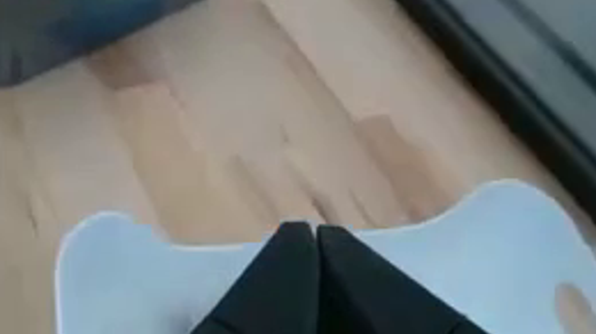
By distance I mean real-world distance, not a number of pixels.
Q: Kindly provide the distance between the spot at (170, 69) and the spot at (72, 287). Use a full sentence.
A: The distance separating the spot at (170, 69) and the spot at (72, 287) is roughly 0.200 m.
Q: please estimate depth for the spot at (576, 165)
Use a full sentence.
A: The spot at (576, 165) appears at a camera distance of 0.431 m.
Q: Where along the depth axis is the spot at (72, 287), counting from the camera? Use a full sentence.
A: In camera coordinates, the spot at (72, 287) has a depth of 0.240 m.
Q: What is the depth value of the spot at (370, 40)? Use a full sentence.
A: In camera coordinates, the spot at (370, 40) has a depth of 0.485 m.
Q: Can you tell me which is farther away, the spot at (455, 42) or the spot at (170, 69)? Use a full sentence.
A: As for the spot at (455, 42) and the spot at (170, 69), the farther away is the spot at (455, 42).
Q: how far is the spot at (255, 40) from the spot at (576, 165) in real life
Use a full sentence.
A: Going straight from the spot at (576, 165) to the spot at (255, 40) covers 0.199 m.
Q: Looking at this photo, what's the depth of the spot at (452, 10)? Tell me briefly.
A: The scene depth at the spot at (452, 10) is 0.502 m.
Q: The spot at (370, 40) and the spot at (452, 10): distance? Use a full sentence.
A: The actual distance between the spot at (370, 40) and the spot at (452, 10) is close to 0.063 m.
